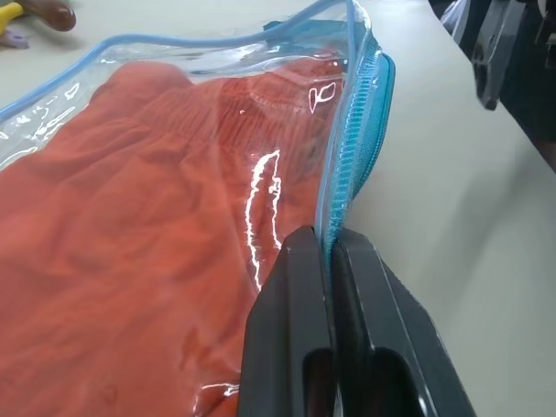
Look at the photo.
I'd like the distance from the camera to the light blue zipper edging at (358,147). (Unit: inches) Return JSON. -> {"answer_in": 3.7}
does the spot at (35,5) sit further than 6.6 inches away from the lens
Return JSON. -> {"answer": true}
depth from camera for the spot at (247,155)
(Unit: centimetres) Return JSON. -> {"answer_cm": 14.9}
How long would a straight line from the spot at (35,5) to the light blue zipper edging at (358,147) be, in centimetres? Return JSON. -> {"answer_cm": 47.2}
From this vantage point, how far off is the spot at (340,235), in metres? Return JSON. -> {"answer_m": 0.079}
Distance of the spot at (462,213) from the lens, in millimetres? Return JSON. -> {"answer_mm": 219}
